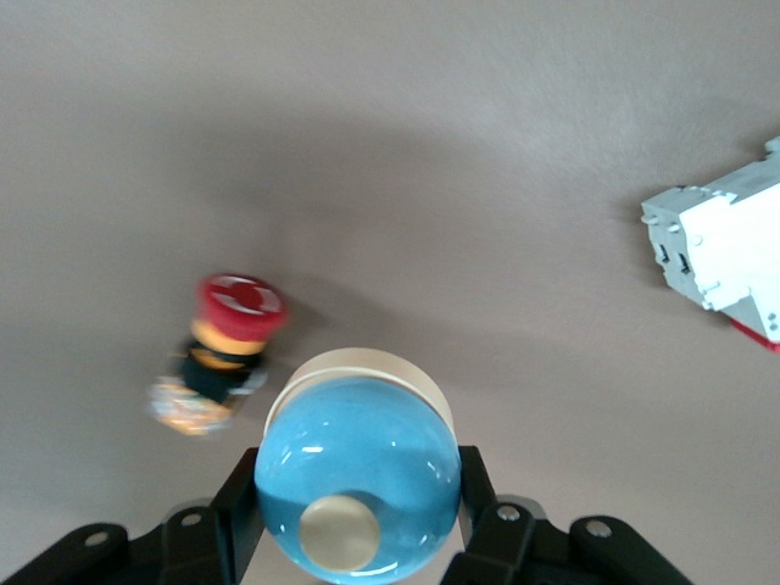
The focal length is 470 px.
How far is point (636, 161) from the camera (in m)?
0.199
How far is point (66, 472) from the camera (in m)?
0.279
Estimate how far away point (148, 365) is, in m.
0.251
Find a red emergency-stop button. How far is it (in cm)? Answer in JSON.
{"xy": [241, 305], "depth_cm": 20.7}
